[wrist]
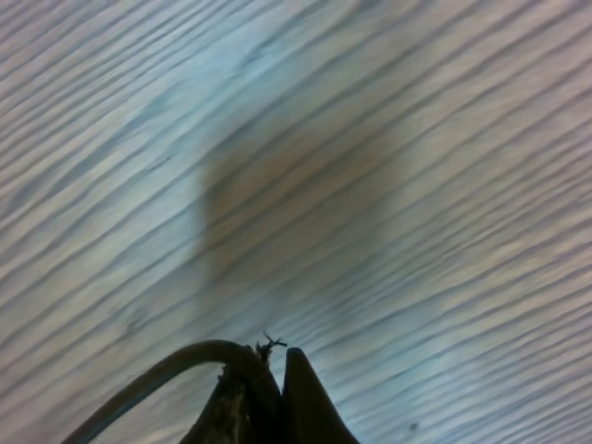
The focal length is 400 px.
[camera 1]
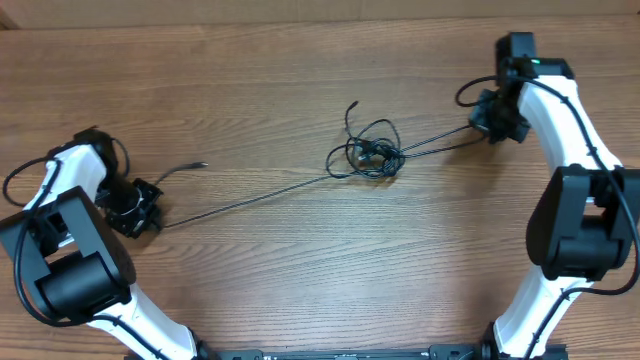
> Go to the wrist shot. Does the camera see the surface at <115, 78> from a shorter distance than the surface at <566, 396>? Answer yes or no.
yes
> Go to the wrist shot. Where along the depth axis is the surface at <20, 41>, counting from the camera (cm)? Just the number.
13.9
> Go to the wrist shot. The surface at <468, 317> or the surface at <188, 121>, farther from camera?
surface at <468, 317>
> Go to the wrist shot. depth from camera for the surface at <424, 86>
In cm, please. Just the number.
15.0
